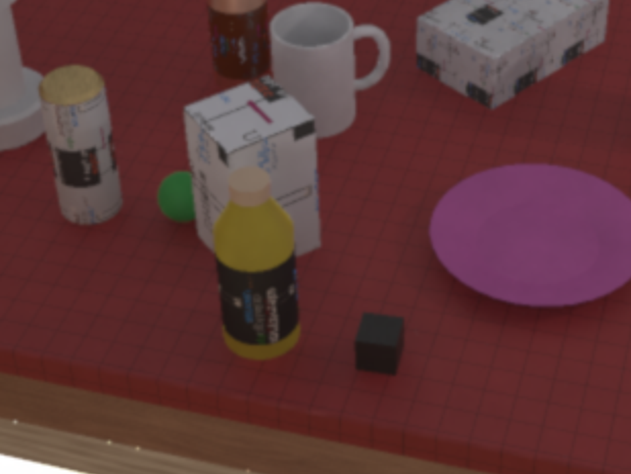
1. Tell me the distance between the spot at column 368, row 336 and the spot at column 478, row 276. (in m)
0.12 m
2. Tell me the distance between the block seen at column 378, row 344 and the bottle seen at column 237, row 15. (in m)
0.39 m
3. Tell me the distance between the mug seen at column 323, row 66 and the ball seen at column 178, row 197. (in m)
0.18 m
